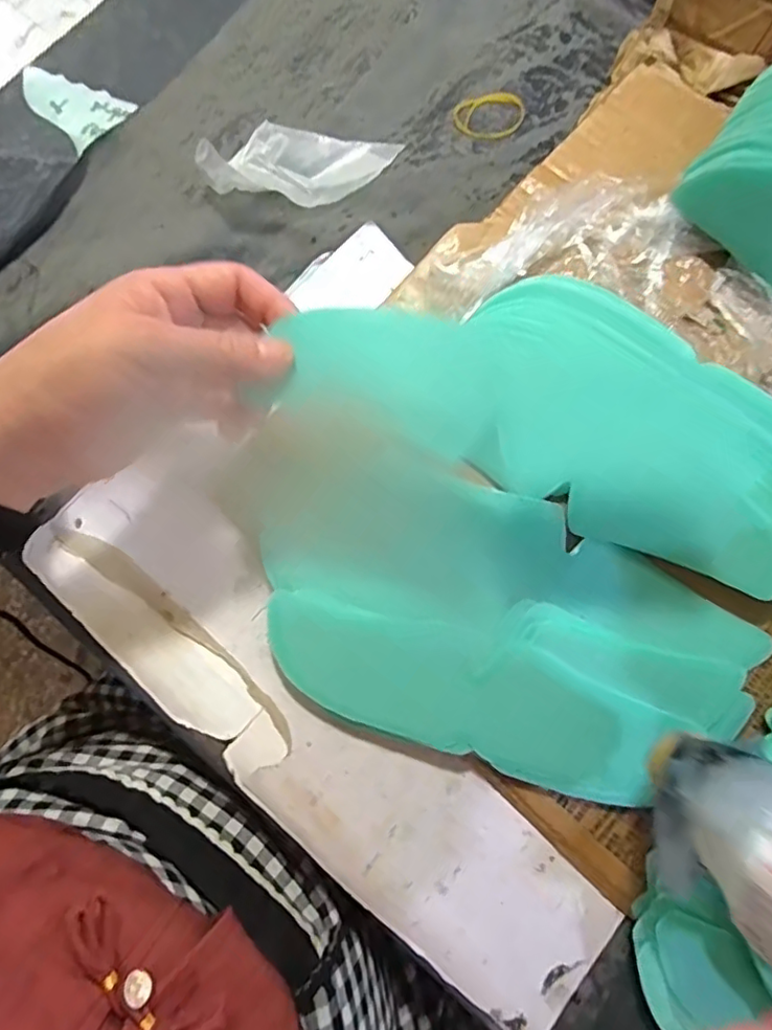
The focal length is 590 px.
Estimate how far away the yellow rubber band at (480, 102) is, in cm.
40.0
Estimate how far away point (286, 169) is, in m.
0.379
